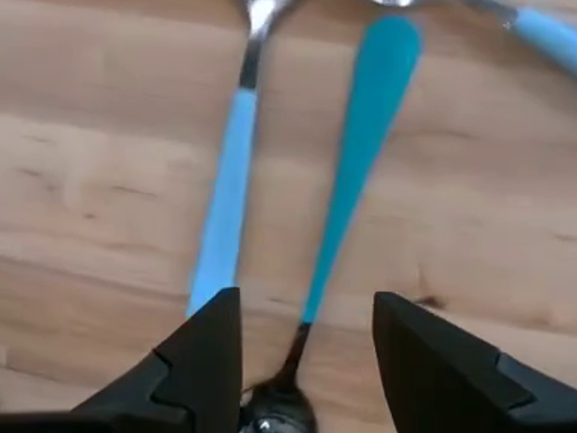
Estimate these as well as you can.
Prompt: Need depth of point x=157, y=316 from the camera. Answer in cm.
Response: 19.5 cm from the camera.

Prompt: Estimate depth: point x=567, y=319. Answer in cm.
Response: About 18.0 cm.

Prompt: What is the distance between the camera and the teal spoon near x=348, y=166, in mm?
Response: I'd estimate 178 mm.

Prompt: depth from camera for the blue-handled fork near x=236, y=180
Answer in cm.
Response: It's roughly 18.2 cm from the lens.

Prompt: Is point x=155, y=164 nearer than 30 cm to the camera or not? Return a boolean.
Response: true

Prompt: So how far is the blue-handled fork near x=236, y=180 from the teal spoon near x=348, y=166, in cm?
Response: Straight line: 4.1 cm.

